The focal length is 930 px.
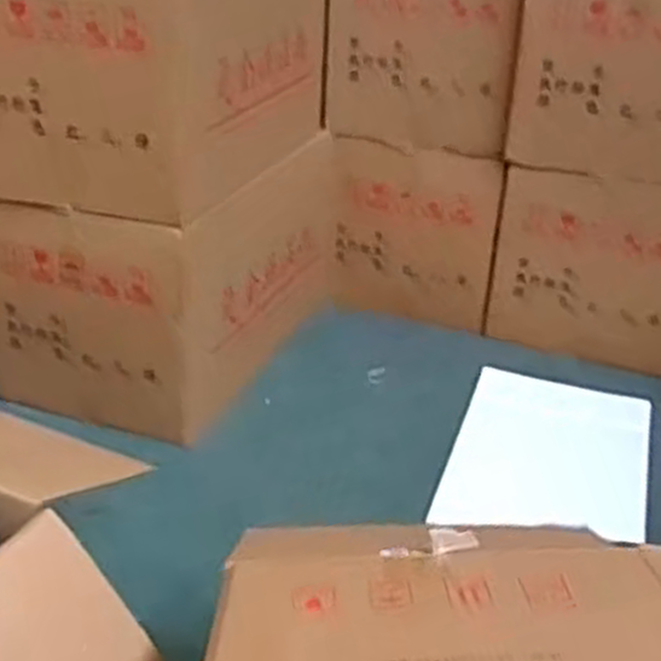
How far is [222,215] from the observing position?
1.576 m

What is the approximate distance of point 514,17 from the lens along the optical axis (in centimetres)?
172.8

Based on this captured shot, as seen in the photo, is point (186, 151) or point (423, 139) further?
point (423, 139)

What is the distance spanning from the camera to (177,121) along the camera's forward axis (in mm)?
1390

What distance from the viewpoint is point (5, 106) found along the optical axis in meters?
1.417

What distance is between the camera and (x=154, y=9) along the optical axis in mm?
1291

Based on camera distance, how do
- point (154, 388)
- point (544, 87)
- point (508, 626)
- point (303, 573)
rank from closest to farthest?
point (508, 626)
point (303, 573)
point (154, 388)
point (544, 87)

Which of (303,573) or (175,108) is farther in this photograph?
(175,108)

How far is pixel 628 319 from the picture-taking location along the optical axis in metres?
1.836

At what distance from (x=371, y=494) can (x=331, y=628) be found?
0.836 metres

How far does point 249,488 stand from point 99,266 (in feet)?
1.427

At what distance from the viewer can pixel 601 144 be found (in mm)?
1729

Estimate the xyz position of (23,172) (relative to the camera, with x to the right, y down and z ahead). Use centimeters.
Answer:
(-49.2, -25.3, 147.0)

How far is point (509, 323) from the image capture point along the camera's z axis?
196.4cm

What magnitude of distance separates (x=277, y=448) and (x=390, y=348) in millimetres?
428

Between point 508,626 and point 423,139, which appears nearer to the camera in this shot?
point 508,626

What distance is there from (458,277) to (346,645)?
1.397 meters

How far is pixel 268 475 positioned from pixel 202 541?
15.0 centimetres

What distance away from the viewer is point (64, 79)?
4.499 feet

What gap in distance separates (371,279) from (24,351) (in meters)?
0.779

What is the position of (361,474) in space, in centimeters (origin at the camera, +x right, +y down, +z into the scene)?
(5.2, 23.8, 154.9)

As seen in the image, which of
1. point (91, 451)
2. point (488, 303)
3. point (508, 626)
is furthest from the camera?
point (488, 303)

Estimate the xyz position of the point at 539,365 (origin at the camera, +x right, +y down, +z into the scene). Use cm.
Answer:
(42.3, 7.0, 189.1)
